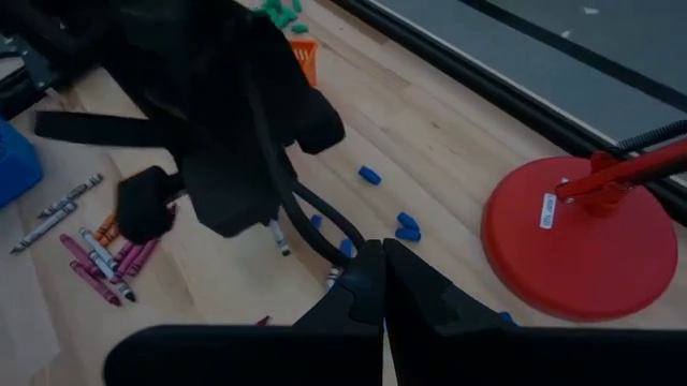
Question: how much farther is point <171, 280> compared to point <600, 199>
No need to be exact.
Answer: About 11 cm.

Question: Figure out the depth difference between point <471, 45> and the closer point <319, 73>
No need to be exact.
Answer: About 113 cm.

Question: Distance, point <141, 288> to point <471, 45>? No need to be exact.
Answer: About 166 cm.

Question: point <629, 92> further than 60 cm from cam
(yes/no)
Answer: Yes.

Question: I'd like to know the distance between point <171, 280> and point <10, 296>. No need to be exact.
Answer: About 21 cm.

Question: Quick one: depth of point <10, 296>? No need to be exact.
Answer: About 40 cm.

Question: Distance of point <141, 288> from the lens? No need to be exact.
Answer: About 37 cm.

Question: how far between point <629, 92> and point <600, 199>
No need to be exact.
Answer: About 146 cm.

